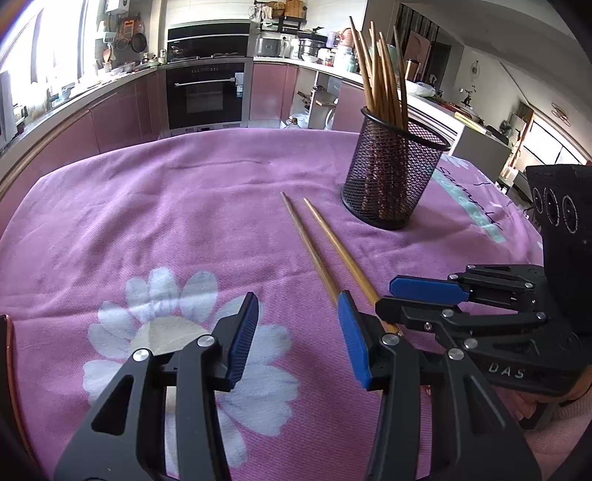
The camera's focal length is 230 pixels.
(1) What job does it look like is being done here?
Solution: Putting sticks into a mesh cup
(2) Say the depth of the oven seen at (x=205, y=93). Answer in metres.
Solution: The depth at the oven seen at (x=205, y=93) is 1.643 m.
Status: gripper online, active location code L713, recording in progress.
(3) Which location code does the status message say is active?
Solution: The active location code is L713.
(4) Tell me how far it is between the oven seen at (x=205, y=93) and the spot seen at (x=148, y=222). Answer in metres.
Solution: The oven seen at (x=205, y=93) and the spot seen at (x=148, y=222) sit about 2.100 m from each other.
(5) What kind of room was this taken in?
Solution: A kitchen
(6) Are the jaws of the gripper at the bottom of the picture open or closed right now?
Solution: Open
